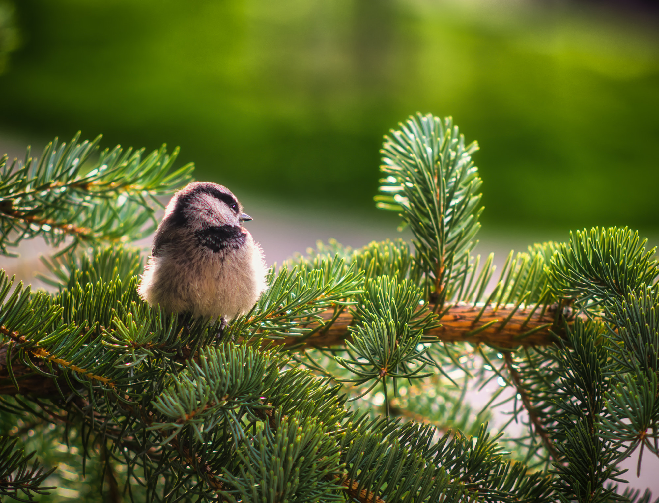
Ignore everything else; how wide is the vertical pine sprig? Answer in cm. 5.3
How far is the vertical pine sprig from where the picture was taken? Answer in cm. 34.5
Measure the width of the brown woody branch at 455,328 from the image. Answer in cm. 1.7
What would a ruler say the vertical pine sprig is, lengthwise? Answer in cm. 10.3
